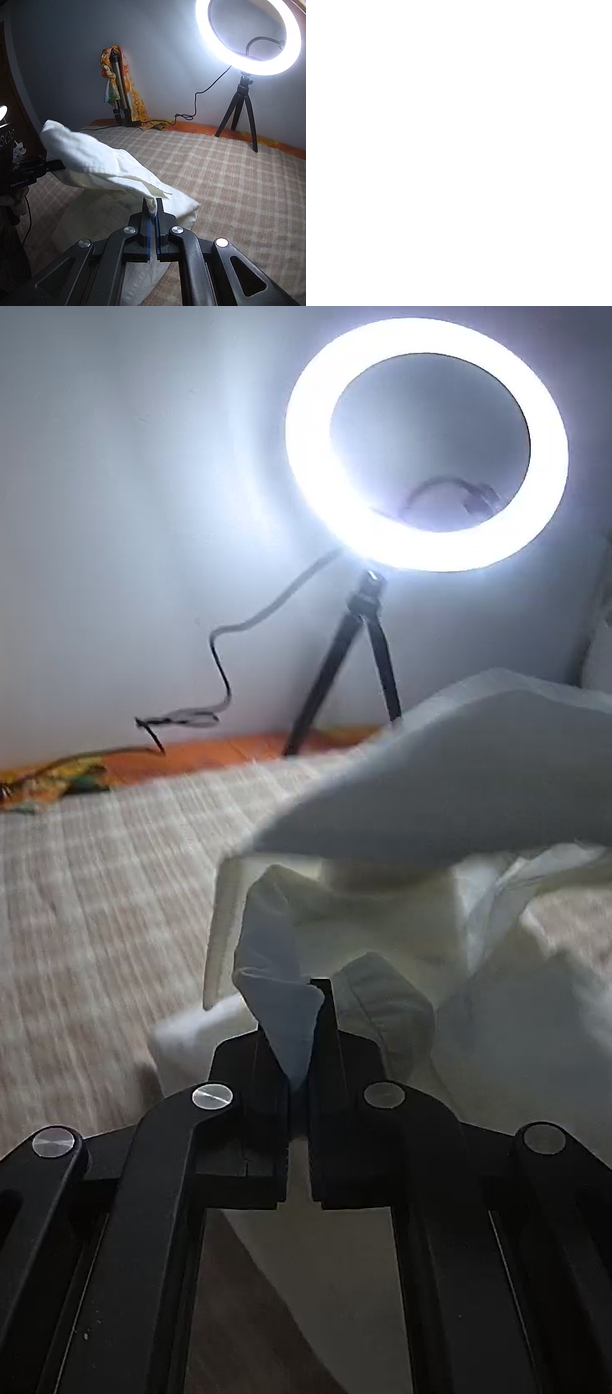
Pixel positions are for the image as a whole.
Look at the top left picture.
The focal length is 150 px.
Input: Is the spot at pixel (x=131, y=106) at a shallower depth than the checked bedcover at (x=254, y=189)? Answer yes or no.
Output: no
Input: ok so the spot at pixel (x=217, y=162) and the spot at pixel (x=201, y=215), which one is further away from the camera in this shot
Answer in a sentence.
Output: The spot at pixel (x=217, y=162) is more distant.
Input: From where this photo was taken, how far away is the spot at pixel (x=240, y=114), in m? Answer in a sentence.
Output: I'd say 0.419m.
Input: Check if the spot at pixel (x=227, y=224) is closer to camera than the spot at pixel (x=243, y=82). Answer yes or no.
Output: yes
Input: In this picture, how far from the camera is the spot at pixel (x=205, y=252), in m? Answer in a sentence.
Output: The depth is 0.060m.
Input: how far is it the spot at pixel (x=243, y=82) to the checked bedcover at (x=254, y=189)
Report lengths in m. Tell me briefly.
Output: Roughly 0.270m in a straight line.
